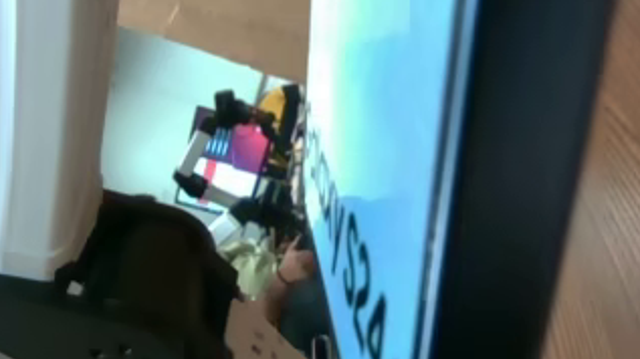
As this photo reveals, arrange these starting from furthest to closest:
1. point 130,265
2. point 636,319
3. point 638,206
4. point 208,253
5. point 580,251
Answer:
point 580,251
point 638,206
point 636,319
point 208,253
point 130,265

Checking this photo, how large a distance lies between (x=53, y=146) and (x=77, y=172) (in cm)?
1.8

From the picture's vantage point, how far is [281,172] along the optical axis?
268.3cm

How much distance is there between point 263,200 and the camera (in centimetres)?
256.1

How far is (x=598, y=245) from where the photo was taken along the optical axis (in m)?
0.566

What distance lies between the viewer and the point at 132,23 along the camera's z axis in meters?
0.831

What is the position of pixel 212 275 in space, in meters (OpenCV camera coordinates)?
(-0.057, 0.051, 0.350)

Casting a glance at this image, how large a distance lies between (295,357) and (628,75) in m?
0.422

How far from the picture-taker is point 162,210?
1.147 ft

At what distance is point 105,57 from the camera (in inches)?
10.50

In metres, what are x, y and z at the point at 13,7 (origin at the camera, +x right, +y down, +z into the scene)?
(-0.107, -0.060, 0.234)

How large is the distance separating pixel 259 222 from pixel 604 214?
1945 millimetres

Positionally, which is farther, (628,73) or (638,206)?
(628,73)

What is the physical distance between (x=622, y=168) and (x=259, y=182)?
2115mm

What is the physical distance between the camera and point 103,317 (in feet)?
0.966

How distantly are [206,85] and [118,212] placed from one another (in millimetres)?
3630

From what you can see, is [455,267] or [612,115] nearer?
[455,267]

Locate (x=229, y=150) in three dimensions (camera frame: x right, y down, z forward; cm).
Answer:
(-34.9, -11.1, 256.5)

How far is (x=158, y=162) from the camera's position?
412.0 cm

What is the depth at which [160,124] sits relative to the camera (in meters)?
4.008

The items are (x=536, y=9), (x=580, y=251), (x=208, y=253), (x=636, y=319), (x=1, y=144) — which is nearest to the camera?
(x=536, y=9)

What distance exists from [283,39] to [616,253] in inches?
18.67

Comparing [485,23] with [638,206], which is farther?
[638,206]
